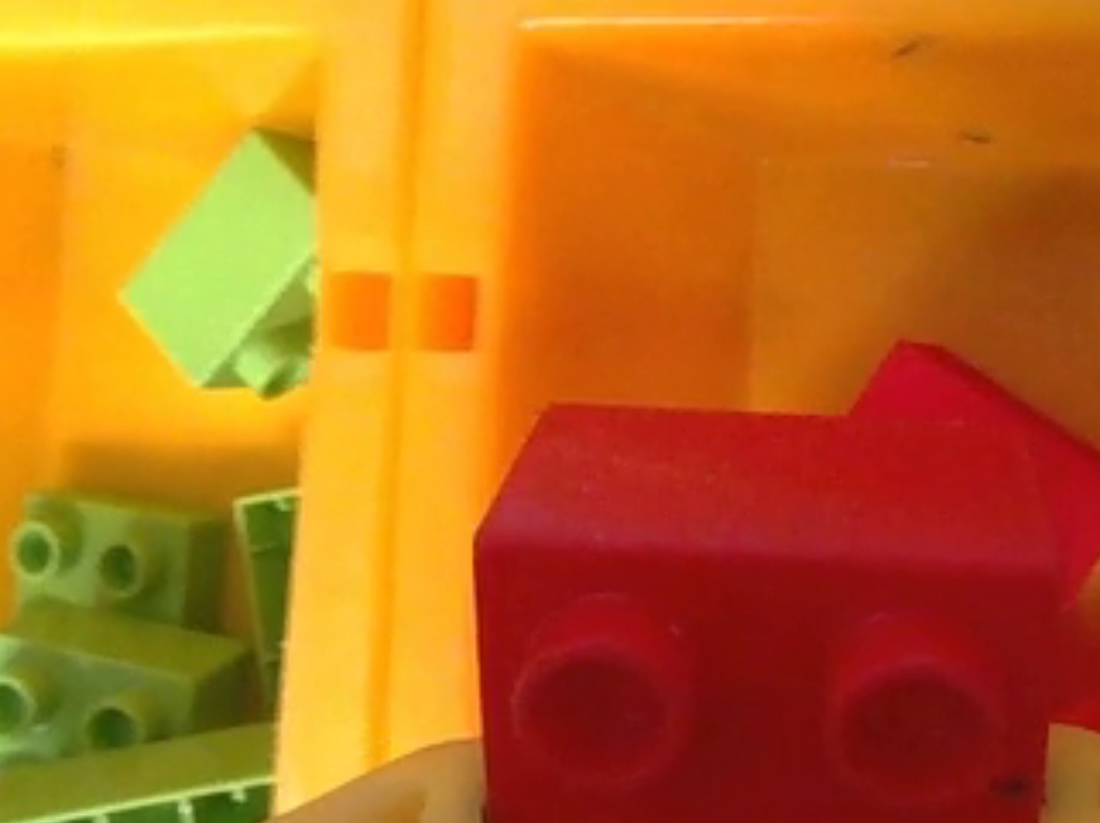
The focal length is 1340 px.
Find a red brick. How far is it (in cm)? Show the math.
Location: (772, 684)
Edges: (484, 742), (1043, 742)
Size in pixels = 1043 - 484 = 559 px
True size ~ 3.0 cm
Depth = focal length * true size / size in pixels = 1340 * 3.0 / 559 = 7.2 cm
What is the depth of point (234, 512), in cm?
21.2
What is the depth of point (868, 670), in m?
0.066
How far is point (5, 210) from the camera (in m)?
0.212
